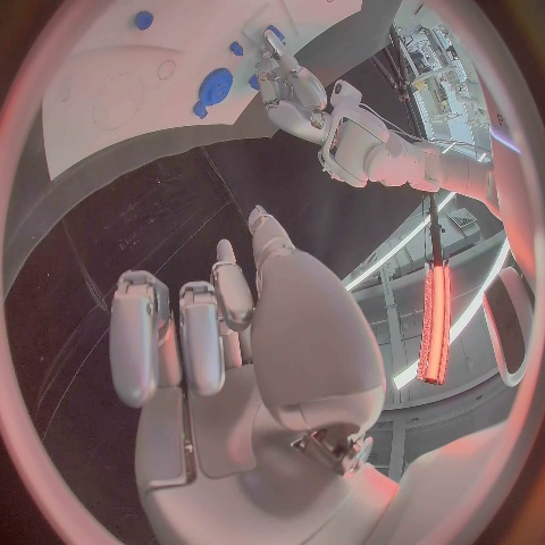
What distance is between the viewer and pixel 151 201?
59.1cm

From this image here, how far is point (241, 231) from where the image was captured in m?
1.016

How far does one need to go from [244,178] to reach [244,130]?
53.4 centimetres

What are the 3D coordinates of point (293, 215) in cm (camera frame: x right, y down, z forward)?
(18.8, -33.1, 106.7)

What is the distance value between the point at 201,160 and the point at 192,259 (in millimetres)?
509

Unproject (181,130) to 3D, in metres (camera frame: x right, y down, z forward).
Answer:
(-0.161, -0.213, 0.211)

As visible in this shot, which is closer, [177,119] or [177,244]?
[177,119]

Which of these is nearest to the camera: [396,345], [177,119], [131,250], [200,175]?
[177,119]

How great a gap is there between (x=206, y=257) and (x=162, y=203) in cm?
33.0

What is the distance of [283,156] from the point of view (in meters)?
0.851

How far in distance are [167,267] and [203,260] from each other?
0.666 ft

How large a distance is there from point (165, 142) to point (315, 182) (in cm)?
96.1

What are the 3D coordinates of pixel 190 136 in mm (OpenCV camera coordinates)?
(-164, -230, 251)

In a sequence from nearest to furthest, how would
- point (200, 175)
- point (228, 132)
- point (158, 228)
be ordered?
point (228, 132) < point (158, 228) < point (200, 175)

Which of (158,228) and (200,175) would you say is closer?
(158,228)

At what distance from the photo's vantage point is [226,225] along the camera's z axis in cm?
92.9

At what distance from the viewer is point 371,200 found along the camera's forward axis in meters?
1.002

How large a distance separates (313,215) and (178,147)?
981 millimetres

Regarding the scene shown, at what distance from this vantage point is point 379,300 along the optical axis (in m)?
2.439

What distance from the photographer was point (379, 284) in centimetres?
259.0

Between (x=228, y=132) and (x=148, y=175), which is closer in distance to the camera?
(x=228, y=132)

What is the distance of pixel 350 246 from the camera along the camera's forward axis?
3.885ft

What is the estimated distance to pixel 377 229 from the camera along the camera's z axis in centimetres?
111.5
